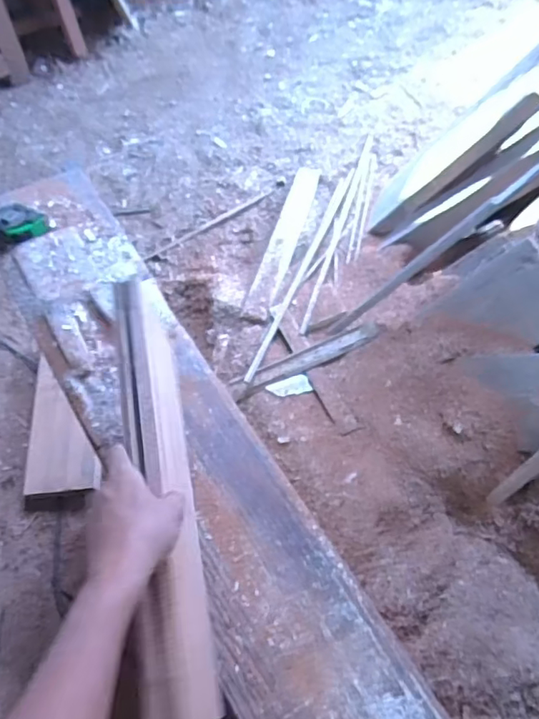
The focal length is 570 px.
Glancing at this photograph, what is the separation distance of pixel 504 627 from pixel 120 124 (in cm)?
185.7

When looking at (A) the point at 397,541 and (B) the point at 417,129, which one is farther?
(B) the point at 417,129

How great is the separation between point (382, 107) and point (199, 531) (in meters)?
1.843

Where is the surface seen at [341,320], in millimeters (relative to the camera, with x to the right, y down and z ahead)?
(181, -98, 1440)

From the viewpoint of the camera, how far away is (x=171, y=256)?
5.576 ft

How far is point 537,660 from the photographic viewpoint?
1.016m

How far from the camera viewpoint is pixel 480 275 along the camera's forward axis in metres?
1.194

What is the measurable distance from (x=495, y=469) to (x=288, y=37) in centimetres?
188.7

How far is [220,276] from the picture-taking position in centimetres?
162.8

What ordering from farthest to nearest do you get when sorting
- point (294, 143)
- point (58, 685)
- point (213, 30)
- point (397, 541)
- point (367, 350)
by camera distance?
1. point (213, 30)
2. point (294, 143)
3. point (367, 350)
4. point (397, 541)
5. point (58, 685)

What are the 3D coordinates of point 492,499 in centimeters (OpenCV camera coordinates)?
(45.0, 28.4, 115.5)

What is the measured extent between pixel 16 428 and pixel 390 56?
6.320 feet

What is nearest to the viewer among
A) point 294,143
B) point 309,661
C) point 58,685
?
point 58,685

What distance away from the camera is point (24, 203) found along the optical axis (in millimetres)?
955

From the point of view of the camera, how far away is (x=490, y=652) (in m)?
1.023

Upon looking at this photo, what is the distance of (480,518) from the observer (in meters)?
1.175

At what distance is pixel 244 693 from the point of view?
2.082 feet

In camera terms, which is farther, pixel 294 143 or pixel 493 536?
pixel 294 143

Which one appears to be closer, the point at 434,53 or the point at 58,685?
the point at 58,685

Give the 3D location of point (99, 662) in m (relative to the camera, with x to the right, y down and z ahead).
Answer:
(-0.120, 0.213, 0.401)

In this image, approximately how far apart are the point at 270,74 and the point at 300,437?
153.7 cm

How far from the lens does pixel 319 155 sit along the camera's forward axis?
193.6cm

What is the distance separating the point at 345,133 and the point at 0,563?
1.689 m
